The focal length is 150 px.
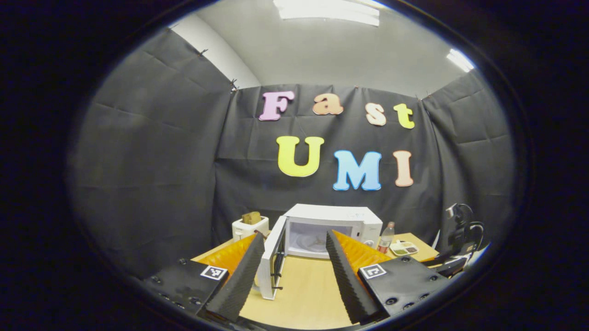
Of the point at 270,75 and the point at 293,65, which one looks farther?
the point at 270,75

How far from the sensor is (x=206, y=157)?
1.01m

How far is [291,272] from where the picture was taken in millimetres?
493

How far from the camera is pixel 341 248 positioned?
101 millimetres

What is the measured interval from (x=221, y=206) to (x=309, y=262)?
0.84 meters

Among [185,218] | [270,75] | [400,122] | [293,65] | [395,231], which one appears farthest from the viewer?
[270,75]

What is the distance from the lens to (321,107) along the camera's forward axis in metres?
1.17

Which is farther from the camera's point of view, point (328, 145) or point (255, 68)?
point (255, 68)

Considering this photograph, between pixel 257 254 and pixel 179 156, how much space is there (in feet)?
3.29

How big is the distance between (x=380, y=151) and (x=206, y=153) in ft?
4.48

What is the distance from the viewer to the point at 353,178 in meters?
1.02

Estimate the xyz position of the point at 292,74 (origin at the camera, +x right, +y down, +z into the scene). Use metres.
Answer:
(-0.029, -2.056, 2.310)

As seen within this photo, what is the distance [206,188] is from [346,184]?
1054mm

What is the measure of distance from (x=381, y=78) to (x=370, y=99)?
4.079ft

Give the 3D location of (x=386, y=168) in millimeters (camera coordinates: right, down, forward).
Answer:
(711, -3, 984)

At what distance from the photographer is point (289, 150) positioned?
3.625ft

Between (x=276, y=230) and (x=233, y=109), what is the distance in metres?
1.29

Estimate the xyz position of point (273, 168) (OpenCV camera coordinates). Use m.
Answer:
(-0.158, 0.005, 1.082)

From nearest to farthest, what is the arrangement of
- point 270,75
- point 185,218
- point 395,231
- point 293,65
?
point 185,218 → point 395,231 → point 293,65 → point 270,75

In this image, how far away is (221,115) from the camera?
1.17m

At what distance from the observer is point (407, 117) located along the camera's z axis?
3.300 ft

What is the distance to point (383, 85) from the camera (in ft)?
5.76
